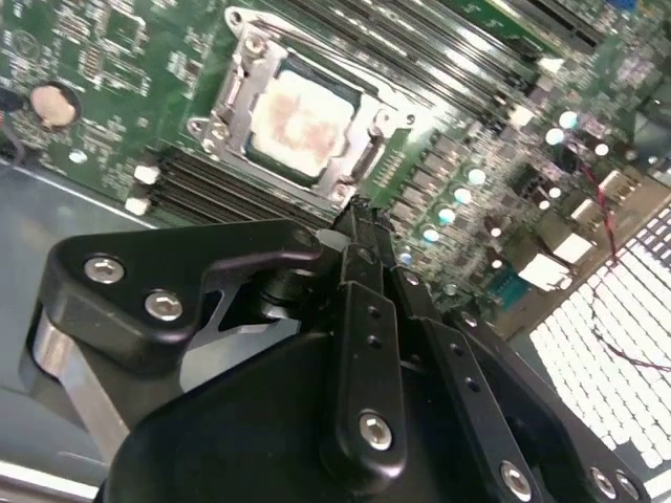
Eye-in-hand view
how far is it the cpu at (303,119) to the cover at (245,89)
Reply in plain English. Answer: A string stretched from the cpu at (303,119) to the cover at (245,89) would measure 3.0 cm.
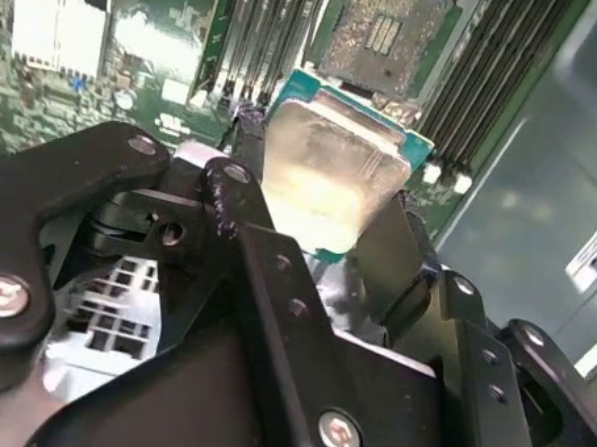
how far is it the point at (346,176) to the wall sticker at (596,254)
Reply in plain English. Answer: A string stretched from the point at (346,176) to the wall sticker at (596,254) would measure 13.2 cm.
